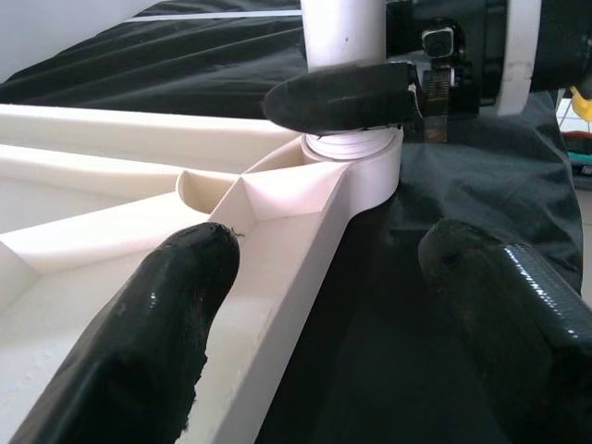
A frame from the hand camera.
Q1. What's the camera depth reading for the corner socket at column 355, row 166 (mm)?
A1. 188

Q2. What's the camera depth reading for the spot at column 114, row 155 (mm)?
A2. 267

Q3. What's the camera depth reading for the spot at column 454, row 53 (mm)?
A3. 144

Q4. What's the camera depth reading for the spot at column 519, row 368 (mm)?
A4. 64

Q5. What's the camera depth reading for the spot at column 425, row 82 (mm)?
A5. 152

